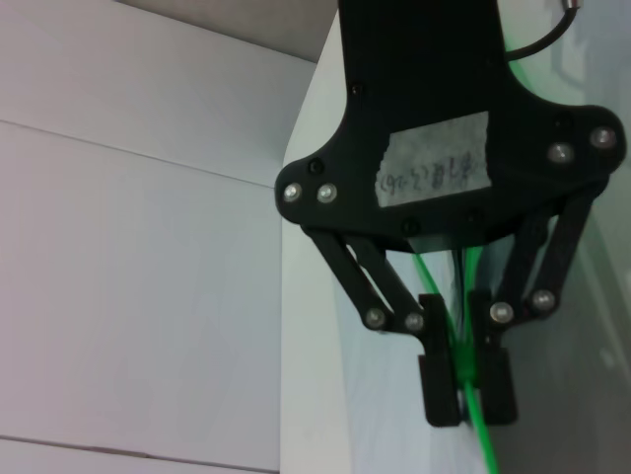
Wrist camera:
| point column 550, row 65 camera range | 0.25 m |
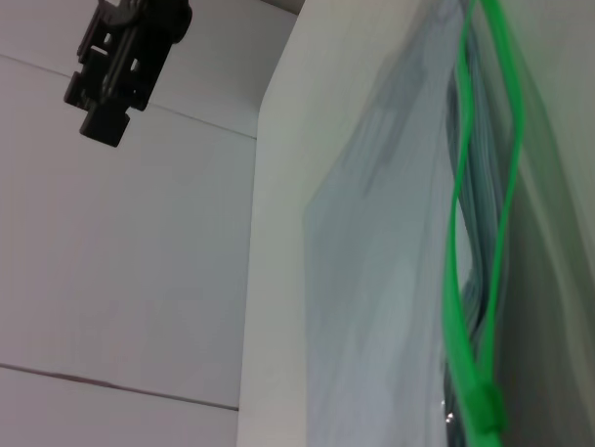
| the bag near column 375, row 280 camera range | 0.36 m |
